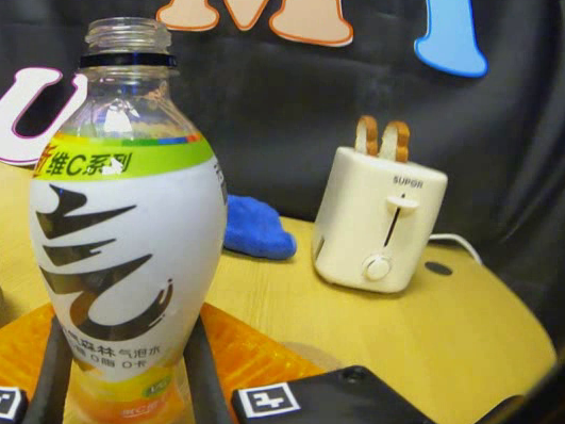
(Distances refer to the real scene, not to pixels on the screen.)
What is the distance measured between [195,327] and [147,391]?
3.6 centimetres

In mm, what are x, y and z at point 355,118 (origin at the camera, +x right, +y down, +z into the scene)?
(140, -174, 582)

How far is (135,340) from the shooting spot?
0.286 feet

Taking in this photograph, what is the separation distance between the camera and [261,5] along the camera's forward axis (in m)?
0.523

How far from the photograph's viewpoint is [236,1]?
523 millimetres

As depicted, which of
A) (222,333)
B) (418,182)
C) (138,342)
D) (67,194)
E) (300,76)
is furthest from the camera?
(300,76)

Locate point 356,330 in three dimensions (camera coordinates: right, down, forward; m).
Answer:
(0.086, 0.133, 0.322)

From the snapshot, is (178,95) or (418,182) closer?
(418,182)

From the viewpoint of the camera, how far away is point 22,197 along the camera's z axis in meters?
0.410

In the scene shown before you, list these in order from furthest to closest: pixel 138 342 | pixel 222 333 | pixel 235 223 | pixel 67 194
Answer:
pixel 235 223, pixel 222 333, pixel 138 342, pixel 67 194

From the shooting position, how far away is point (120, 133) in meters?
0.071

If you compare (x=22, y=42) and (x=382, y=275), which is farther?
(x=22, y=42)

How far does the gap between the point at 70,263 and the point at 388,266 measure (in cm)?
35.6

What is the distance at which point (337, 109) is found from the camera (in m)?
0.580

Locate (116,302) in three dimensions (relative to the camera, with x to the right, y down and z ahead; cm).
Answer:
(-3.9, 2.8, 7.7)

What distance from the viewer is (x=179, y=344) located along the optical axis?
10.4 centimetres

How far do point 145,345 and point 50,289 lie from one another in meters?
0.034

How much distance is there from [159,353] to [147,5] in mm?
719

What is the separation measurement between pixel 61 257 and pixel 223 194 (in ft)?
0.157

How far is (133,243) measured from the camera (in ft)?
0.236

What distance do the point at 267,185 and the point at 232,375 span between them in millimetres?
564

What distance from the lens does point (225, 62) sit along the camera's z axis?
57.2 centimetres

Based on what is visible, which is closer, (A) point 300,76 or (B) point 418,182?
(B) point 418,182
